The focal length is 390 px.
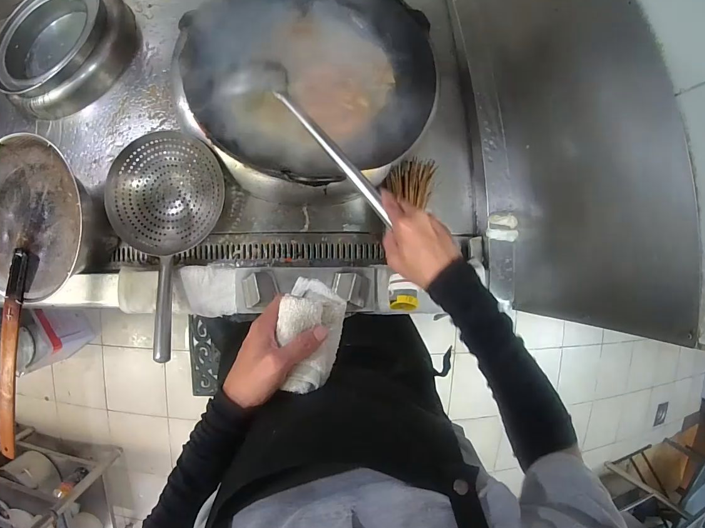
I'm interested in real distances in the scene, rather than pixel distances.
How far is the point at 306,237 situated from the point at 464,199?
364 mm

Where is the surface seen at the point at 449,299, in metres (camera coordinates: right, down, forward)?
(0.116, 0.040, 0.449)

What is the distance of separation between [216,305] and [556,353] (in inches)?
64.50

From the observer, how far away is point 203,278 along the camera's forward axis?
26.71 inches

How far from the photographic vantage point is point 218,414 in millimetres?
356

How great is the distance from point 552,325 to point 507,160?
1203mm

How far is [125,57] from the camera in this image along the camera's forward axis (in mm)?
692

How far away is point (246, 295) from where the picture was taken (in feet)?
2.242

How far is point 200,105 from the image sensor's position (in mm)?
534

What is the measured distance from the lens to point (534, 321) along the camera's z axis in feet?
5.354

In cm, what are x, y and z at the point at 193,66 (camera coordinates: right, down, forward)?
(-24.1, -32.7, 52.6)

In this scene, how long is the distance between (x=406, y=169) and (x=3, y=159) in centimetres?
74.7

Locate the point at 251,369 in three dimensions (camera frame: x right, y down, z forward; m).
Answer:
(-0.097, 0.104, 0.360)

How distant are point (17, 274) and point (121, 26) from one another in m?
0.620

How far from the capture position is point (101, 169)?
0.711m

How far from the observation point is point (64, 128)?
0.688 metres

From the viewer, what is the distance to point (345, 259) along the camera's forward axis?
803 mm

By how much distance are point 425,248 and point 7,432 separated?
2.632 ft
